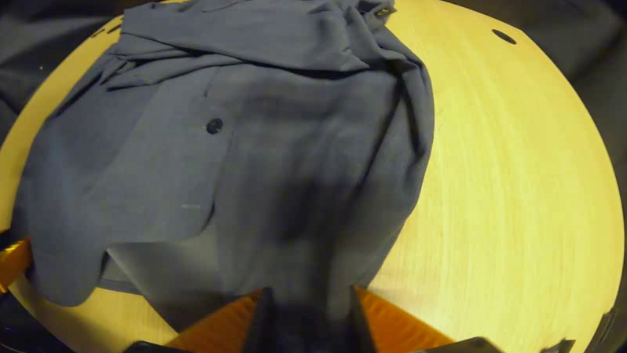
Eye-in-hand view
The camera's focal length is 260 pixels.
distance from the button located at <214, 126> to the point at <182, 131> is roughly 2.9 centimeters
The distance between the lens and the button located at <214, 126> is 19.2 centimeters.
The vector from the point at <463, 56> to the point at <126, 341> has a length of 51.7 centimeters.
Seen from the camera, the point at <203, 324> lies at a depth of 8.7 centimeters.
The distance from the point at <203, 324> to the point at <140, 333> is 11.9 centimeters.
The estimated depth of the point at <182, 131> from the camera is 18.9 centimeters.
